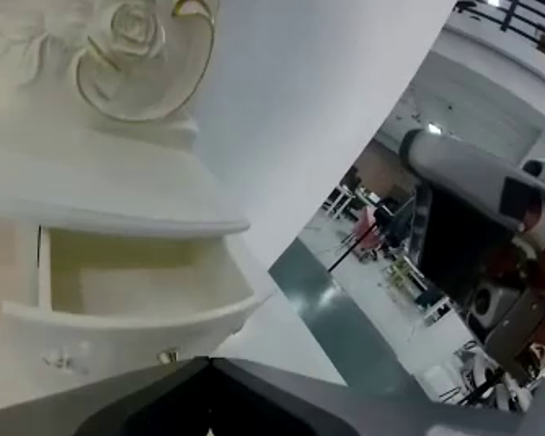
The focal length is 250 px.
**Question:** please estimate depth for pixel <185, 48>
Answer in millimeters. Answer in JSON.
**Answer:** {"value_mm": 195}

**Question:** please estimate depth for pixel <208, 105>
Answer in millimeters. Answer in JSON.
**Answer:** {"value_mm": 301}

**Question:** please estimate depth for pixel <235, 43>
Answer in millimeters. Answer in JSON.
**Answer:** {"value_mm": 269}

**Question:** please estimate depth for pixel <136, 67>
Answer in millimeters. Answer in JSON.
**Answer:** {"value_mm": 173}

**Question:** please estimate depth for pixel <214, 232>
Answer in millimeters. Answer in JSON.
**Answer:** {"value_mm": 184}

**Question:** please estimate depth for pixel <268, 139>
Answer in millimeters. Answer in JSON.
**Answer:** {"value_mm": 415}

